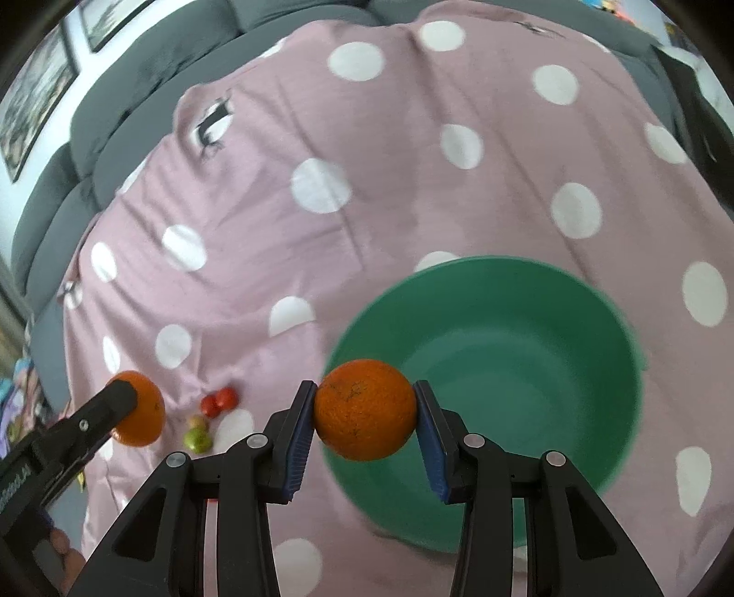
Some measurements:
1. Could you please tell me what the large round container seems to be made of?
Green plastic
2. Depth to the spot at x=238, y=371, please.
approx. 321 mm
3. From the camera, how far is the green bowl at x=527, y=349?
approx. 211 mm
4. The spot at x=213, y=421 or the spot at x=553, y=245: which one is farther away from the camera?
the spot at x=213, y=421
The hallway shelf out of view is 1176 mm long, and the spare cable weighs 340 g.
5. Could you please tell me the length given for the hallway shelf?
1176 mm
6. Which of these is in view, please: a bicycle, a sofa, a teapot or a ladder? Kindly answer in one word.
Sofa
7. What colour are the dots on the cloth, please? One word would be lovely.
White
